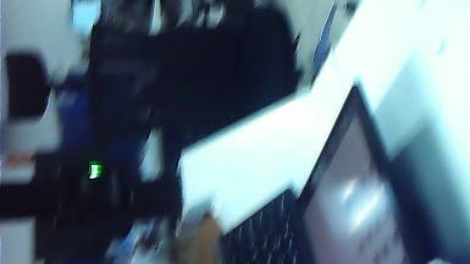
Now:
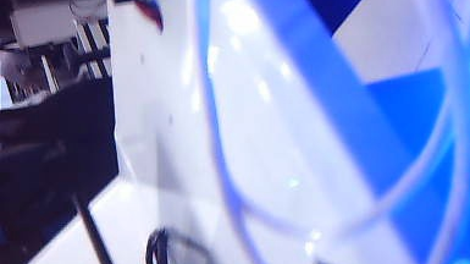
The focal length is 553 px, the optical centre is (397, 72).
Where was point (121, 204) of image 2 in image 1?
[303, 117]
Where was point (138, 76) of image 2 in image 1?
[404, 13]
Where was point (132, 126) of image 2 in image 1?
[365, 52]
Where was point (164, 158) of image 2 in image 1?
[405, 79]
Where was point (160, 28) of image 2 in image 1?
out of view
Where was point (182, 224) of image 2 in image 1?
[402, 133]
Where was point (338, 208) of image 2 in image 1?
out of view
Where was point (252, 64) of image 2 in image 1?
out of view
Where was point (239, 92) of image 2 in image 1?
out of view
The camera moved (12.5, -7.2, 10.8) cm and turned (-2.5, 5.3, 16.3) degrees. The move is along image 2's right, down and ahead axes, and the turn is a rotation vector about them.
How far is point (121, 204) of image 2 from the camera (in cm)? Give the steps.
Match in image 1: (303, 117)
Lens distortion: small
With the camera's turn undone = (303, 117) rotated by (2.5, -5.3, -16.3) degrees = (264, 126)
Parallax in x = 264 - 121 = 143 px
Pixels from centre = 264 - 397 = -133 px
Depth = (focal length × move right - pixels from centre × move ahead) / parallax = (553 × 12.5 - (-133) × 10.8) / 143 = (6912.5 - (-1436.4)) / 143 = 8348.9 / 143 = 58.4 cm
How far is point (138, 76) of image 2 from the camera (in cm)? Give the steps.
Match in image 1: (404, 13)
Lens distortion: small
With the camera's turn undone = (404, 13) rotated by (2.5, -5.3, -16.3) degrees = (333, -4)
Parallax in x = 333 - 138 = 195 px
Pixels from centre = 333 - 397 = -64 px
Depth = (focal length × move right - pixels from centre × move ahead) / parallax = (553 × 12.5 - (-64) × 10.8) / 195 = (6912.5 - (-691.2)) / 195 = 7603.7 / 195 = 39.0 cm
